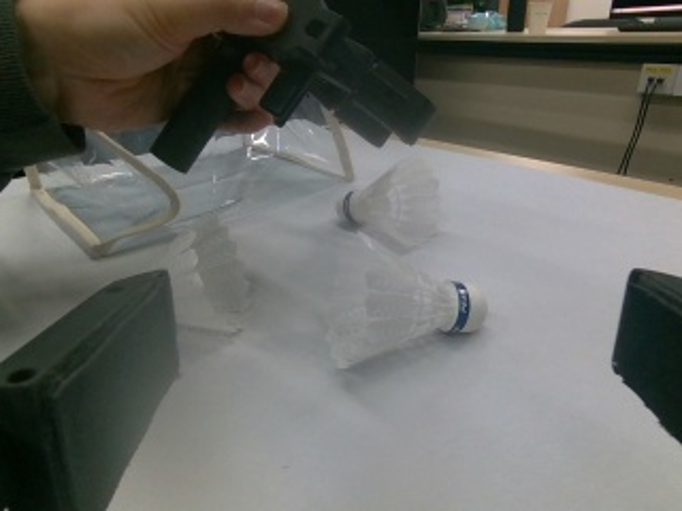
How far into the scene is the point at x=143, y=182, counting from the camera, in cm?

About 48.7 centimetres

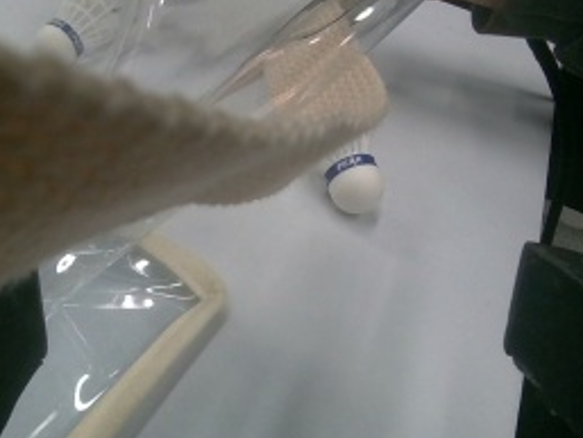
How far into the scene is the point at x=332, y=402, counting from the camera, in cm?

About 16.9 centimetres

